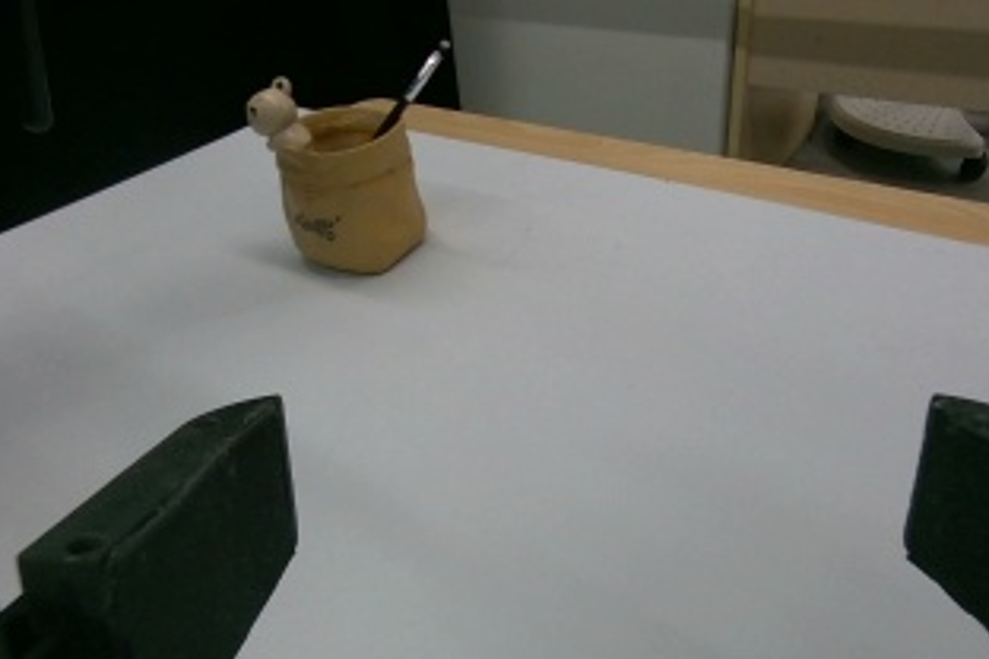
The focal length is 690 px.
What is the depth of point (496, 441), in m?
0.297
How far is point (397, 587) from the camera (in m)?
0.246
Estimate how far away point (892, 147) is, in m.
1.687
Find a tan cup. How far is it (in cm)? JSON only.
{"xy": [353, 210], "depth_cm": 38.4}
